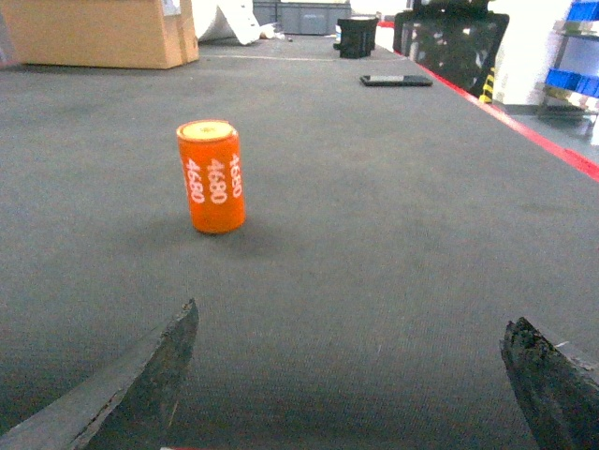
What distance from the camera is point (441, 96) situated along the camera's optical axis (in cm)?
86.0

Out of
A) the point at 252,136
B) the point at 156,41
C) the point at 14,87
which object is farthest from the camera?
the point at 156,41

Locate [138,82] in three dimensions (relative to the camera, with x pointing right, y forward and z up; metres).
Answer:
(-0.414, 0.923, 0.374)

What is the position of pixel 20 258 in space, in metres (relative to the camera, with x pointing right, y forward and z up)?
(-0.218, 0.285, -0.019)

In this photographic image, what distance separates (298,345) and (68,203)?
27.9 centimetres

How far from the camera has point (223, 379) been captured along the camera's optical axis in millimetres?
210

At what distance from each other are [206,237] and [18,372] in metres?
0.149

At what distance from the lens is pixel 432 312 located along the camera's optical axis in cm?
24.7

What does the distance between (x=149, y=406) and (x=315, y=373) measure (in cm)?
14.9

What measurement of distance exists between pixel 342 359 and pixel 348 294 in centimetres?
5.0

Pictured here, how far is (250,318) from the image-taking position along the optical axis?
0.240m

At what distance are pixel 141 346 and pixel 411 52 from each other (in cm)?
204.3

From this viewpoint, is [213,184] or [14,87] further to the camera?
[14,87]

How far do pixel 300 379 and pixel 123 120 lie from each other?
57.7 cm

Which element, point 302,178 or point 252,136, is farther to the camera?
point 252,136

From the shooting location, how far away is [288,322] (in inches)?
9.36

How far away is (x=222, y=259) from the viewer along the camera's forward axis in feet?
0.942

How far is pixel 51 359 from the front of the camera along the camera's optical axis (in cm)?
21.5

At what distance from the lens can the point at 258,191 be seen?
388 mm

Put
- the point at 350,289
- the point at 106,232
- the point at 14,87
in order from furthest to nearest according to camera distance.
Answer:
the point at 14,87, the point at 106,232, the point at 350,289

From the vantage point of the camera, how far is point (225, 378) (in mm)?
210

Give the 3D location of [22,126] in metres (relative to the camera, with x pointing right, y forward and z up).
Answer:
(-0.443, 0.584, 0.168)
